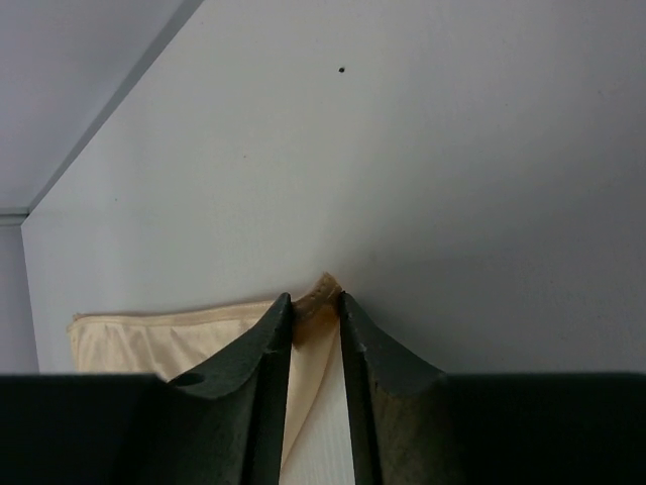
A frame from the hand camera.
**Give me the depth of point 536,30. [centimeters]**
Depth: 9.9 cm.

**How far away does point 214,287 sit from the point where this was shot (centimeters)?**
Point 214,287 sits about 22.4 cm away.

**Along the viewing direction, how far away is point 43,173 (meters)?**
I'd estimate 0.540 m.

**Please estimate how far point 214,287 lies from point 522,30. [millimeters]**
It's about 185 mm.

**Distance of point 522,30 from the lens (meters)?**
Its depth is about 0.101 m.

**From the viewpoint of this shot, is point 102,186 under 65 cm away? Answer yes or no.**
Yes.

